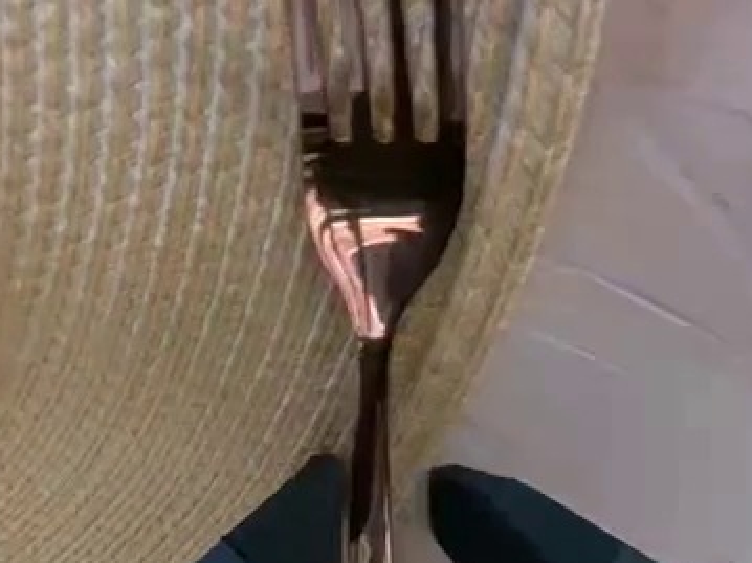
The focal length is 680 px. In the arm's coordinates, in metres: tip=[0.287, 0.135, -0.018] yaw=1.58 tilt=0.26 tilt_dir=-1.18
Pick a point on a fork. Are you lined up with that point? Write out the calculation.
Fork: at (371, 222)
Spot straight below the gripper: (407, 486)
Gap right in the picture ≈ -0.006 m
Gap up in the picture ≈ 0.043 m
Picture right, in the arm's axes = (cos(yaw), sin(yaw)) = (cos(1.58), sin(1.58)) = (-0.009, 1.000)
Picture up, in the arm's axes = (-sin(yaw), cos(yaw)) = (-1.000, -0.009)
Move = gap right × picture right + gap up × picture up = -0.006 × (-0.009, 1.000) + 0.043 × (-1.000, -0.009) = (-0.043, -0.006) m
New position = tip + move = (0.287, 0.135) + (-0.043, -0.006) = (0.244, 0.129) m
Length of the move = √((-0.043)² + (-0.006)²) = 0.043 m
Lined up (within 0.02 m)? 0.043 ≥ 0.02, so no
